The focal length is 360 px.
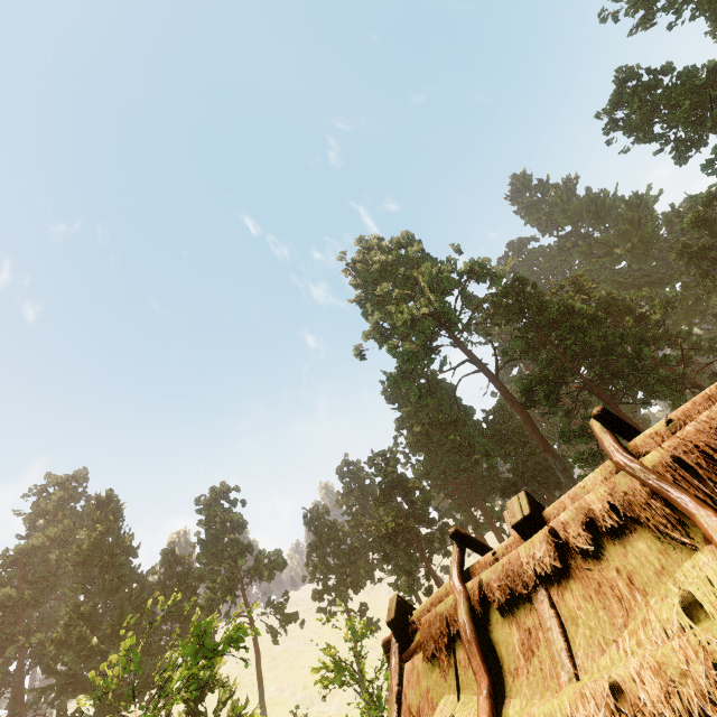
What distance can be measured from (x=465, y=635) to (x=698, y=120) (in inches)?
1844

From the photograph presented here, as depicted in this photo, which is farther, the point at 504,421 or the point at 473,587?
the point at 504,421

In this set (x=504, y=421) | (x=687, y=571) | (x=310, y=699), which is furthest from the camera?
(x=310, y=699)

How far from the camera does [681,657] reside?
1.88 m

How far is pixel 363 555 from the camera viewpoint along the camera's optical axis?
48625 mm

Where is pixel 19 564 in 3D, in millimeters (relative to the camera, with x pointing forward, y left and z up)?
(39500, 37340, -22651)

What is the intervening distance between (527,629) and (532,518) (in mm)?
865

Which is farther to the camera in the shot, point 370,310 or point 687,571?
point 370,310

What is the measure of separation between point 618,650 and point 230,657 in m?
94.9

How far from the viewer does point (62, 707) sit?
32.1 m

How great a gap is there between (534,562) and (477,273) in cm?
3737

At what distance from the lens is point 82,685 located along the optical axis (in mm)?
34250

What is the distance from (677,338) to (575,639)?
41.2 meters

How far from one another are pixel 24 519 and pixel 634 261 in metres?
95.4

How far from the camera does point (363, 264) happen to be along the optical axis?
50.9 meters

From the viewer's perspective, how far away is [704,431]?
2.48 m

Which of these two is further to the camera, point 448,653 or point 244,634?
point 244,634

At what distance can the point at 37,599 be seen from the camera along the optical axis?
38094 mm

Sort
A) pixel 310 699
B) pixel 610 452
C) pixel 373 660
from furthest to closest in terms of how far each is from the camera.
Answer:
1. pixel 373 660
2. pixel 310 699
3. pixel 610 452

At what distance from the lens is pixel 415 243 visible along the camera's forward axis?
1674 inches

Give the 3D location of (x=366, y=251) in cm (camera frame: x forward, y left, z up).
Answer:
(5291, -124, 1579)

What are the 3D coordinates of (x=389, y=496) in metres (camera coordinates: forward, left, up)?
(40.34, -3.47, -15.57)

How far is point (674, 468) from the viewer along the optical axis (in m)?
2.52
